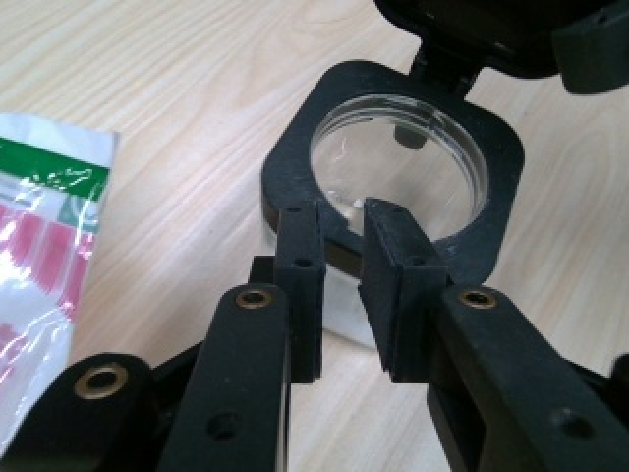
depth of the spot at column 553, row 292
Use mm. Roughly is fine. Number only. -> 213
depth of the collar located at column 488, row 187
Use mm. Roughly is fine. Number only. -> 134
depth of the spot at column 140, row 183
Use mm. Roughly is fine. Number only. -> 212
